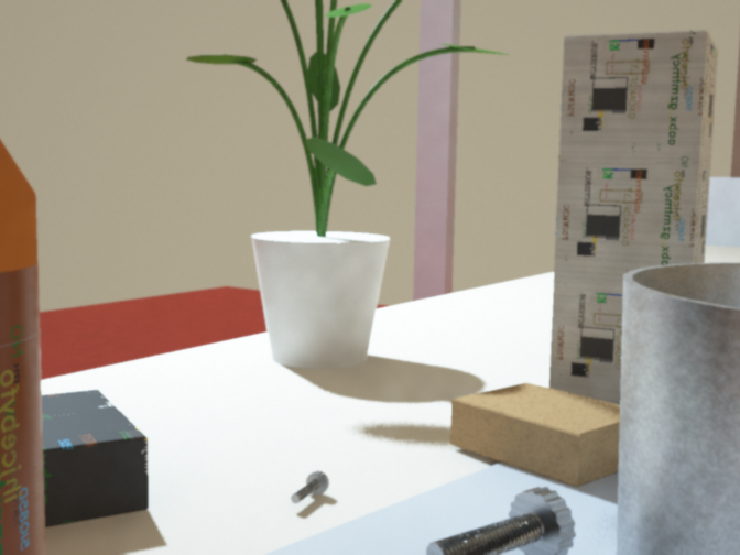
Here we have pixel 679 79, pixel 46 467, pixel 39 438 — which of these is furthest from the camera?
pixel 679 79

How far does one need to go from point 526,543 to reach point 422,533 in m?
0.044

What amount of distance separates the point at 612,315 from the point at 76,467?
26.2 cm

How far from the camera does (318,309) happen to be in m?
0.572

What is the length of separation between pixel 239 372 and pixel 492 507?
264mm

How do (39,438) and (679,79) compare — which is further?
(679,79)

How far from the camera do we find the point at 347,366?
590 mm

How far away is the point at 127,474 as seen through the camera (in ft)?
1.095

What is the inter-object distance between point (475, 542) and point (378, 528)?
0.057 metres

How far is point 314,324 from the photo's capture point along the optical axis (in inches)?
22.64

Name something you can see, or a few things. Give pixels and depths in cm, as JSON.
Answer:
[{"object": "bolt", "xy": [526, 530], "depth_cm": 28.6}, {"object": "box", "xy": [626, 186], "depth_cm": 43.3}]

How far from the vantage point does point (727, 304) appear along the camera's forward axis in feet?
1.152

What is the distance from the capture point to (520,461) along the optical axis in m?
0.386

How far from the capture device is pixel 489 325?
2.497 feet

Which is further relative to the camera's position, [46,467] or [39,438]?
[46,467]

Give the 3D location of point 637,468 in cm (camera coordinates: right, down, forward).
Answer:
(8.3, 5.9, 27.1)

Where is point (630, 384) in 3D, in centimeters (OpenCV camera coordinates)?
(8.2, 3.4, 27.6)

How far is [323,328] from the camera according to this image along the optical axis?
57.6 centimetres
